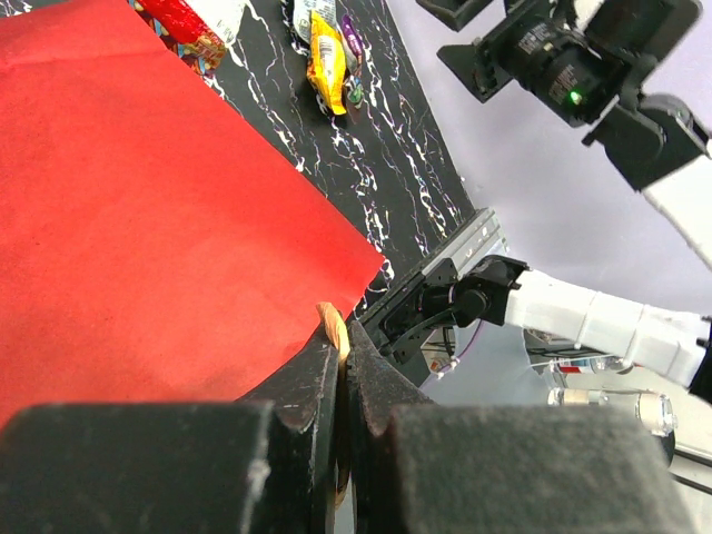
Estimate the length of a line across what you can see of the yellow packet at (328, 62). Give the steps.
Physical size ~ 4.6 cm
Endpoints: (308, 63), (345, 62)
Apparent size = sqrt((345 - 308)**2 + (63 - 62)**2) = 37 px
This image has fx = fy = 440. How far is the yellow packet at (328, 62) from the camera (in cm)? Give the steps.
Depth = focal length * physical size / apparent size = 440 * 4.6 / 37 = 54.7 cm
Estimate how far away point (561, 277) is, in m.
0.809
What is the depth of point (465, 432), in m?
0.032
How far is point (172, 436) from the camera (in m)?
0.032
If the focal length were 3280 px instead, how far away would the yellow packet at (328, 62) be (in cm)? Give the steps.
Depth = focal length * physical size / apparent size = 3280 * 4.6 / 37 = 407.8 cm
